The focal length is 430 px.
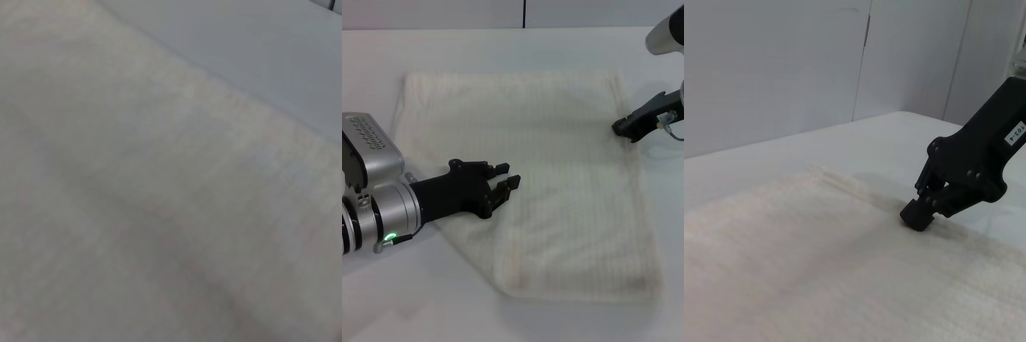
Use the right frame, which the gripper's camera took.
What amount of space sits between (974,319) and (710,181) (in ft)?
0.857

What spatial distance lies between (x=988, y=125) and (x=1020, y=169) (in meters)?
0.296

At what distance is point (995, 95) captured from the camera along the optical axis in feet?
1.116

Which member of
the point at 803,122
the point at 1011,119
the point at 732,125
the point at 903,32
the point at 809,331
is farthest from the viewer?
the point at 903,32

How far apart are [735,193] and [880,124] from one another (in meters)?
0.378

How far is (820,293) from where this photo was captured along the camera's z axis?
0.889 ft

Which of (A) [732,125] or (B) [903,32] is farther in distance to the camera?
(B) [903,32]

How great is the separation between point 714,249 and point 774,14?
11.04 inches

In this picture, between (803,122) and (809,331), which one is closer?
(809,331)

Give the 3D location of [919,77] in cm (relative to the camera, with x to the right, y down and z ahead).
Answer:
(12.4, -17.9, 83.5)

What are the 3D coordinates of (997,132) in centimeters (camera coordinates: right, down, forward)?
(10.4, -2.8, 32.0)

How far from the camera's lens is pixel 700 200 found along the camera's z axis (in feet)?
1.208

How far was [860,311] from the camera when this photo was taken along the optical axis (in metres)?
0.261

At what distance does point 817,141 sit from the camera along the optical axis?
58.0 cm

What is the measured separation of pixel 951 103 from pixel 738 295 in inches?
33.57

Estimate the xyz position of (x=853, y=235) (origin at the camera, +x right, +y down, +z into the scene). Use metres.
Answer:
(-0.001, 0.052, 0.346)

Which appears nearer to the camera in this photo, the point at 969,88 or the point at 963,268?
the point at 963,268

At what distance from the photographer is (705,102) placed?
0.433m

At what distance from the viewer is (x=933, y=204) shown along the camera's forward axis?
33.9cm

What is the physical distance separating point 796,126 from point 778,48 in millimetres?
110

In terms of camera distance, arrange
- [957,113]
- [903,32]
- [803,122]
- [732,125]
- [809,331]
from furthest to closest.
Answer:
[957,113] → [903,32] → [803,122] → [732,125] → [809,331]

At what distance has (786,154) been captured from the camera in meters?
0.511

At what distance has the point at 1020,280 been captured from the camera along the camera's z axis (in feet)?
1.058
